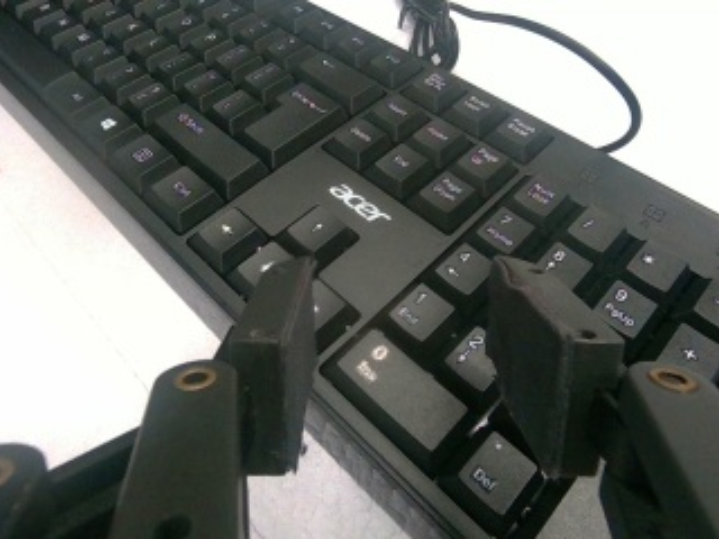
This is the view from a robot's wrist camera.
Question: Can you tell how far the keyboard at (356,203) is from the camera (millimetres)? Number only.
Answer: 156

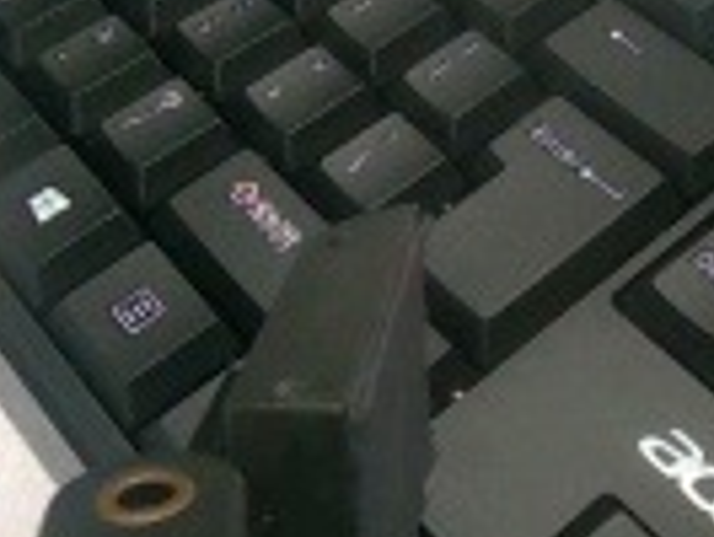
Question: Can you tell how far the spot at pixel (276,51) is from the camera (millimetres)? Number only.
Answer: 181

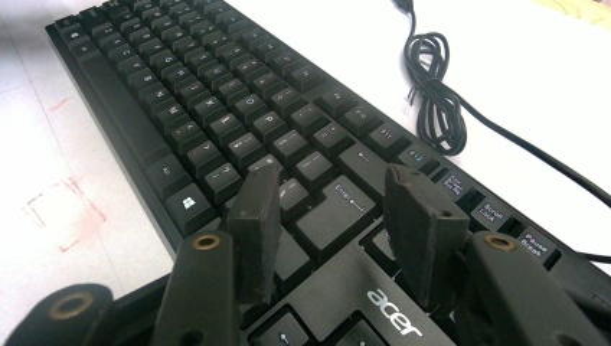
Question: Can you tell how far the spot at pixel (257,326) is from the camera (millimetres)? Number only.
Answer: 114

